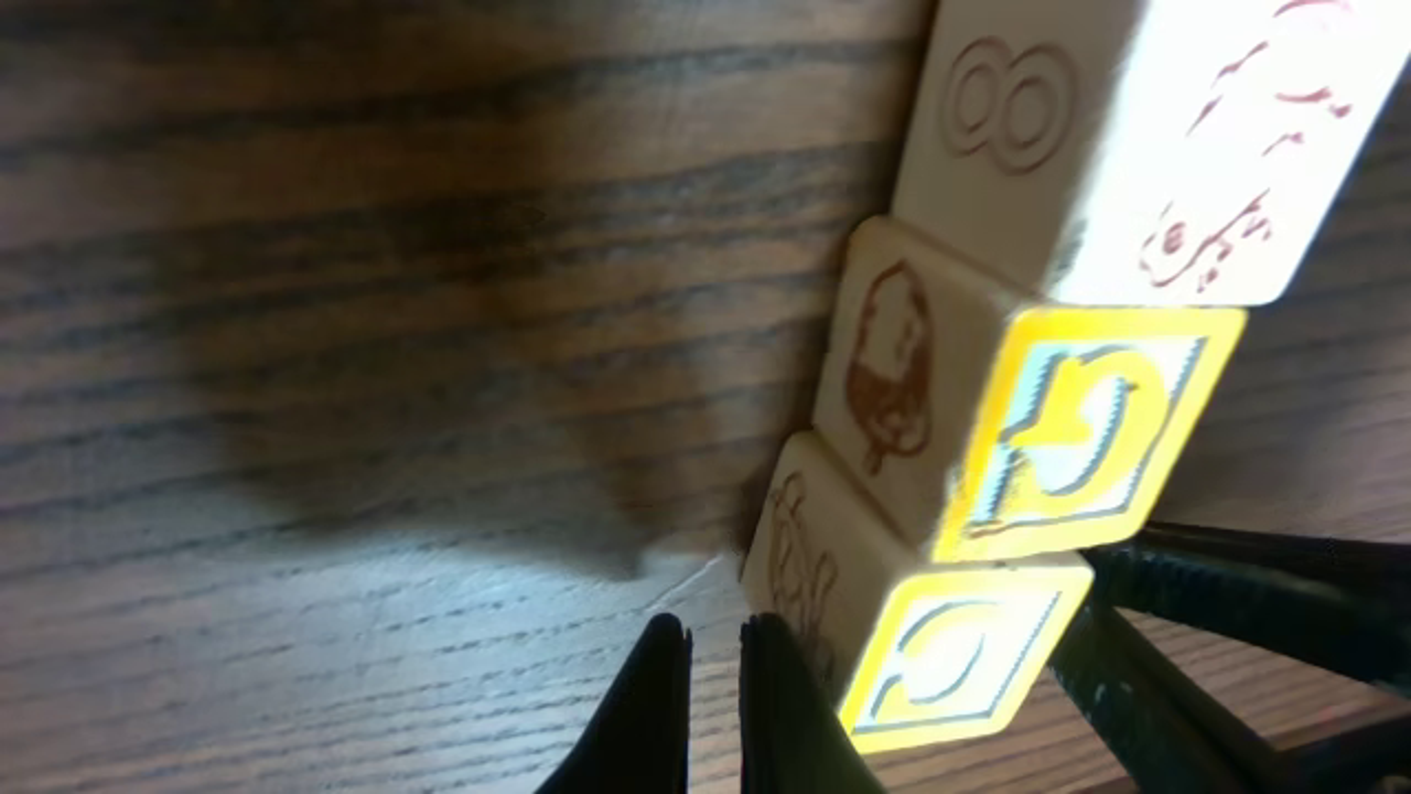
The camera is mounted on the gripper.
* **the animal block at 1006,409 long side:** 0.040 metres
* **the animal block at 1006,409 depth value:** 0.068 metres
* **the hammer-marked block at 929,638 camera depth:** 0.082 metres
